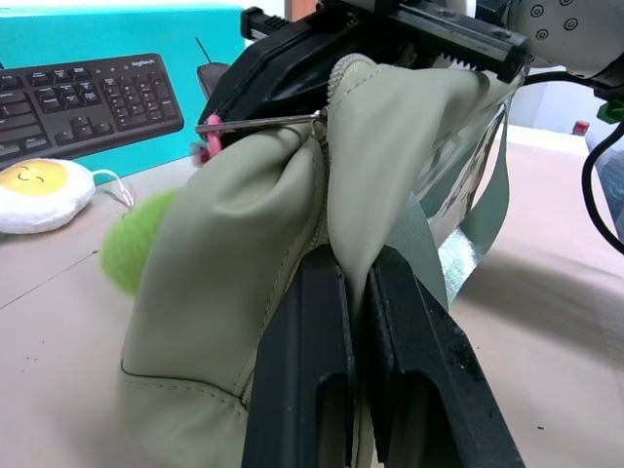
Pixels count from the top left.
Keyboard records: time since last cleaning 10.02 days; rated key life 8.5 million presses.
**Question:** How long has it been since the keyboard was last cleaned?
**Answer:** 10.02 days

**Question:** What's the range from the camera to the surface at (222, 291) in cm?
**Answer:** Looks like 9.8 cm.

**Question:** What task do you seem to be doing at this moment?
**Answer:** I seem to be handling a soft bag by its zipper, perhaps to open or close it.

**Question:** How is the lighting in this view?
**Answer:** The scene is brightly lit, with the pale background at the upper right looking washed out.

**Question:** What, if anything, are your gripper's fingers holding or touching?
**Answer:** The black fingers are pinching the soft grey-green material of a zippered bag.

